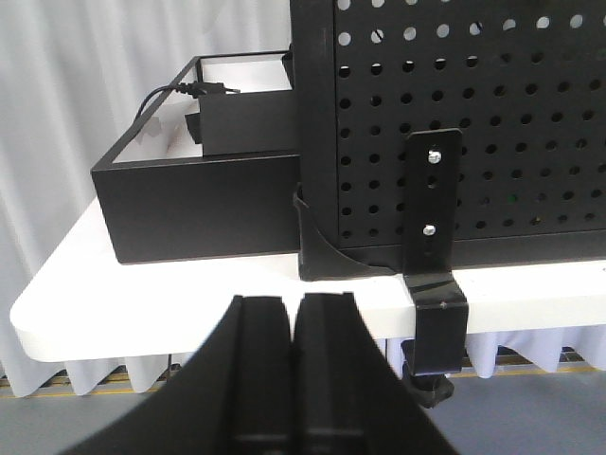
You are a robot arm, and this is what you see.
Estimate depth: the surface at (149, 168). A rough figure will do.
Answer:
29 cm
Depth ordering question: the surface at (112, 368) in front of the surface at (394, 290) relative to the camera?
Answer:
No
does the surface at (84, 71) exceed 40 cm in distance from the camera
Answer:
Yes
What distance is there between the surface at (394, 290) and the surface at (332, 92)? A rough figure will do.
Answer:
12 cm
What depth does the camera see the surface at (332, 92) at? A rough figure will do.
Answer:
24 cm
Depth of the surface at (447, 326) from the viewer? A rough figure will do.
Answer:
27 cm
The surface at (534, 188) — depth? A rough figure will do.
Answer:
27 cm
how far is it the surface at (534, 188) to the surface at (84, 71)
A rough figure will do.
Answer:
93 cm
